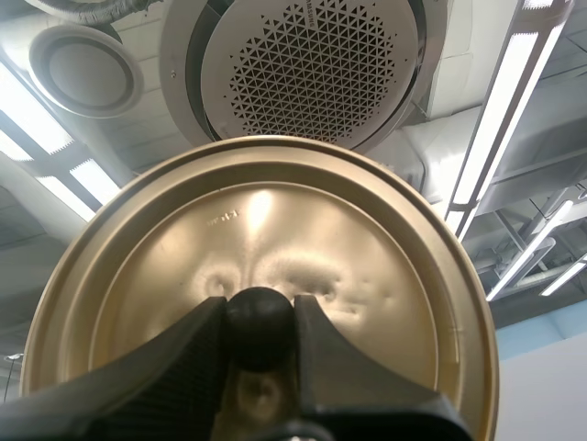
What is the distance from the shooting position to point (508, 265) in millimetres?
3910

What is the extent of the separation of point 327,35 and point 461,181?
1301 millimetres

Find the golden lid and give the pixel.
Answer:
(275, 221)

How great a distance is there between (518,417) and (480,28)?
1.904m

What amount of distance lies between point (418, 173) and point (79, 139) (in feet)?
5.699

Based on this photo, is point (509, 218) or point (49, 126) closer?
point (49, 126)

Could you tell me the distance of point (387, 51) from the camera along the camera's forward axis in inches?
48.26

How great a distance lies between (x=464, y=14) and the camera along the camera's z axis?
1268 millimetres

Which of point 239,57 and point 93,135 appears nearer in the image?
point 239,57

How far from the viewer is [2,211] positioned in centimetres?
243.4

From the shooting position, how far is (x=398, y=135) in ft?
7.379

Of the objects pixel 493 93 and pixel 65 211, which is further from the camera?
pixel 65 211

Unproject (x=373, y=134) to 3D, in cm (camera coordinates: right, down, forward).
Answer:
(33.8, -38.8, 163.5)

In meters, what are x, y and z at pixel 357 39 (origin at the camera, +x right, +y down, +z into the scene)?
(0.186, -0.583, 1.152)

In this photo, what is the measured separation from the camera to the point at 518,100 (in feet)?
5.035

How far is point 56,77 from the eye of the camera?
1.108m

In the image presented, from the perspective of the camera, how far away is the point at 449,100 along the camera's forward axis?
218.7 cm

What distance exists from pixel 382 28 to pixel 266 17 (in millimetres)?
383
